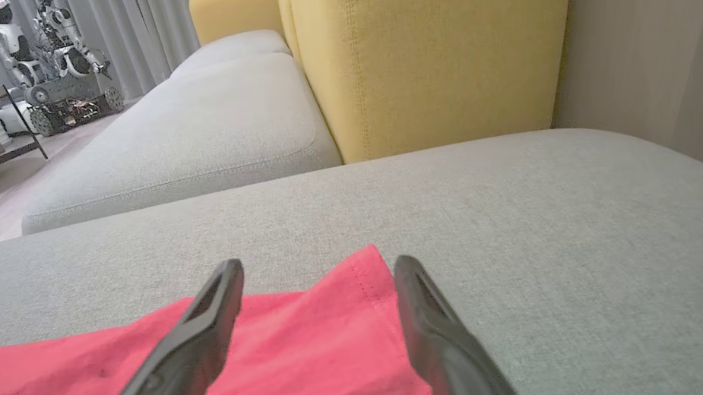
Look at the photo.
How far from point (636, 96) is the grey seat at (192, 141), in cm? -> approx. 63.3 cm
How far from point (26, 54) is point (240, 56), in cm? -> approx. 255.1 cm
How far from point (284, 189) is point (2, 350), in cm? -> approx. 26.3 cm
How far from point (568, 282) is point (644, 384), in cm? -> approx. 6.6 cm
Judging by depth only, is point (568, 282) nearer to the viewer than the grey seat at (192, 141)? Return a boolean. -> true
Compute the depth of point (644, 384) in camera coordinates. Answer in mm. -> approx. 164 mm
